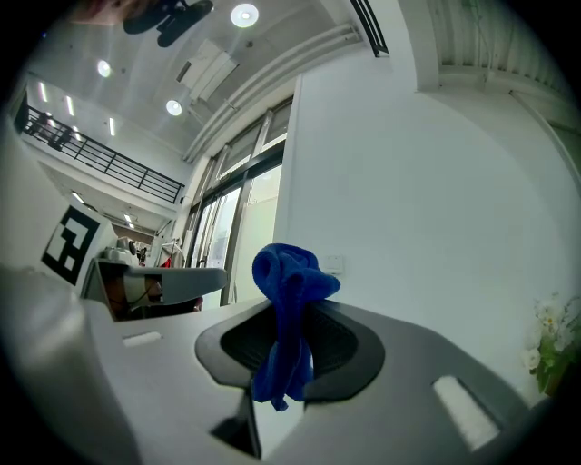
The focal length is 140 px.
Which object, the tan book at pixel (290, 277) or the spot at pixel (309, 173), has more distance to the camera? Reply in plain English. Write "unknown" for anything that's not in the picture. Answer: unknown
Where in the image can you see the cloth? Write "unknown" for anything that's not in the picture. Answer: (287, 282)
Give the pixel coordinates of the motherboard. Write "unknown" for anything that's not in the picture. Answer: unknown
